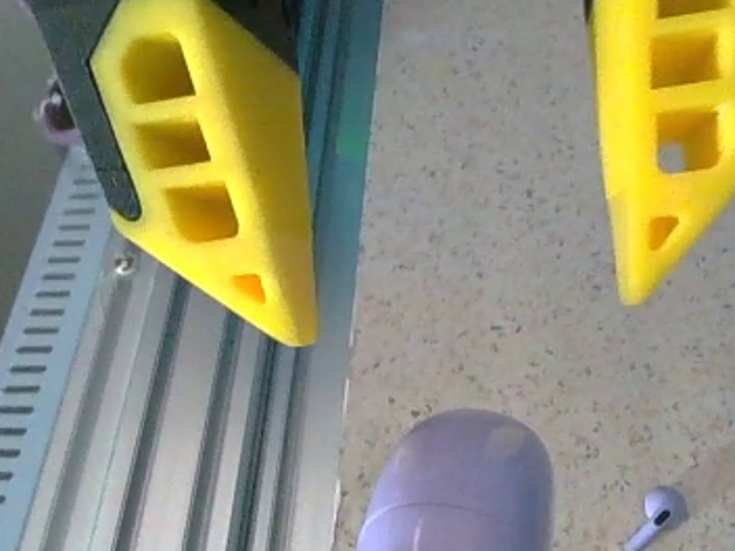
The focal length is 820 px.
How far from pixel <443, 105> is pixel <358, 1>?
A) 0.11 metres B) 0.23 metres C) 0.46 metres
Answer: A
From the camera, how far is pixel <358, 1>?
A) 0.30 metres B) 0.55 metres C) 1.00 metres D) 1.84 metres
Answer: B
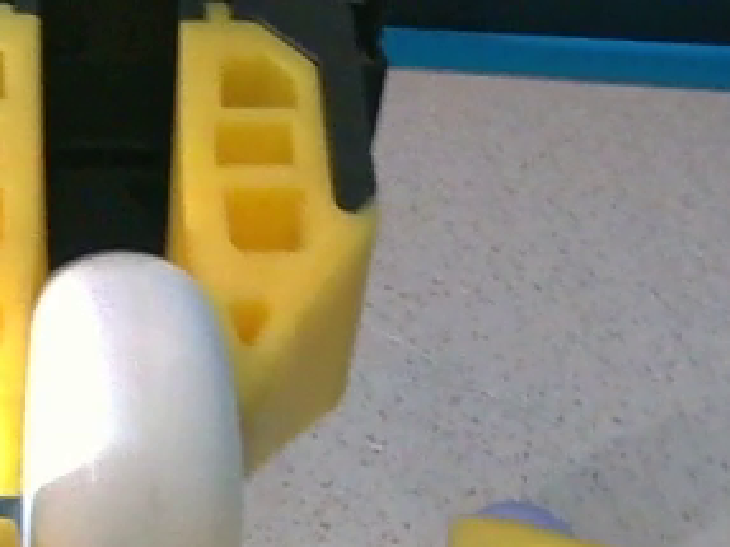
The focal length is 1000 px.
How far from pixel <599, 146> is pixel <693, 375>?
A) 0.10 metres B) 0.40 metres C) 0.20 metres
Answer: C
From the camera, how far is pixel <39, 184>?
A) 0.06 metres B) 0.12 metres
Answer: B
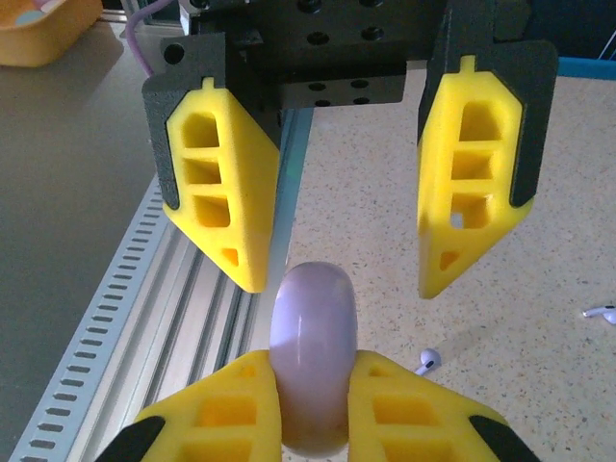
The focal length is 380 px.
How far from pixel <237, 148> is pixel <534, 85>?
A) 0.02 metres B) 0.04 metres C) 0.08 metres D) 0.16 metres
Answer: C
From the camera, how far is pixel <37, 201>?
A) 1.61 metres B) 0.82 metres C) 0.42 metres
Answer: C
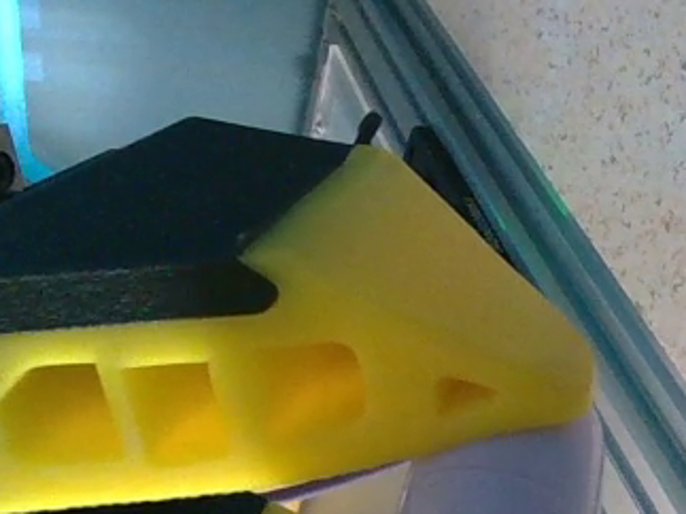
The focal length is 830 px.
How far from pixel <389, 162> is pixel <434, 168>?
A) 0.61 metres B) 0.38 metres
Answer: B
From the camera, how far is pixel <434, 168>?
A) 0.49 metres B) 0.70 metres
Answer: A
